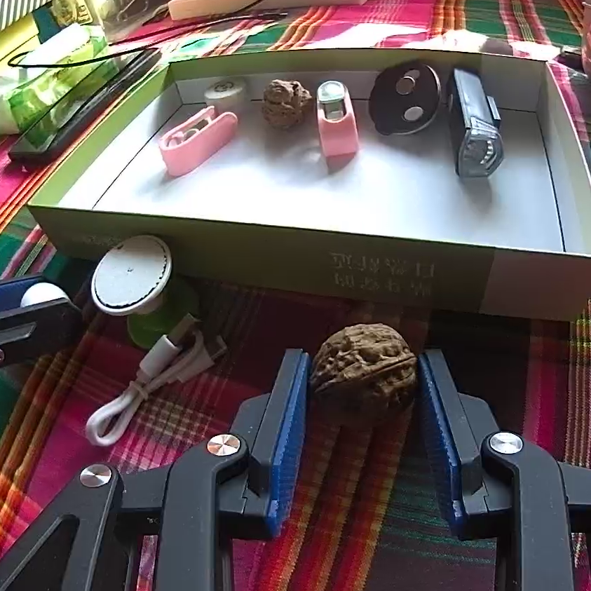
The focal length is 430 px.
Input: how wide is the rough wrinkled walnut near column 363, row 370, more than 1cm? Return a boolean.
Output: true
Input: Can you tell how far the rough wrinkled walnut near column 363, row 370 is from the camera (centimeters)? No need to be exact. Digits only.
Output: 11
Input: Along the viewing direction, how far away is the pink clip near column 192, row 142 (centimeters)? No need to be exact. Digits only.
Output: 21
